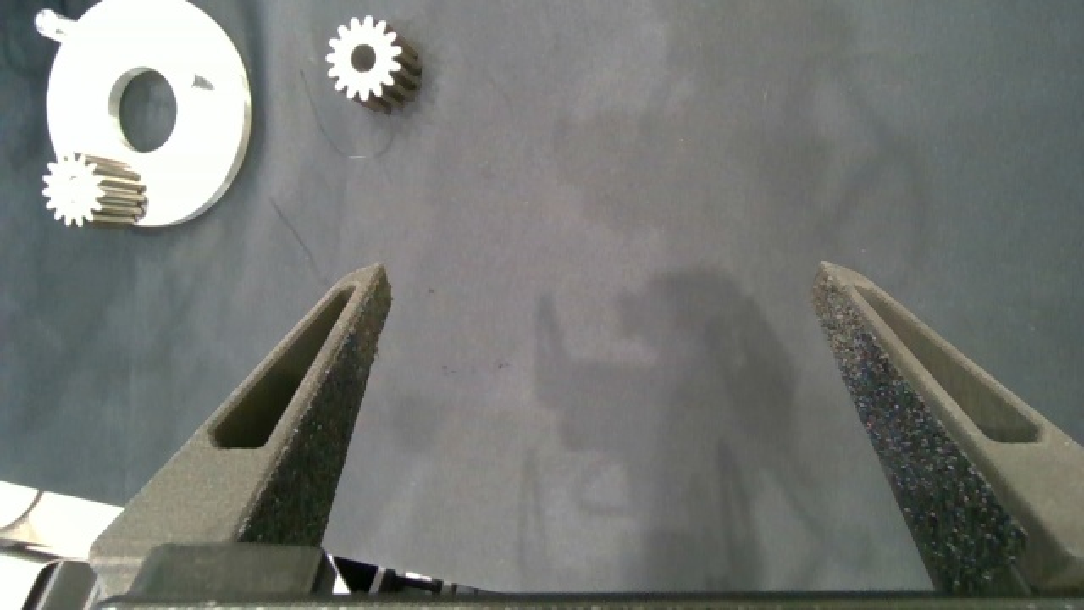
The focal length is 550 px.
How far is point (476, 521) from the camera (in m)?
0.309
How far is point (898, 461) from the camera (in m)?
0.093
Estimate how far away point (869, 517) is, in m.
0.268
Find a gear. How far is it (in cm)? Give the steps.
Position in the image: (375, 60)
Edge pixels: (350, 97), (398, 34)
Apparent size = sqrt((398 - 350)**2 + (97 - 34)**2) = 79 px
Real size ~ 4.0 cm
Depth = focal length * real size / apparent size = 550 * 4.0 / 79 = 27.8 cm
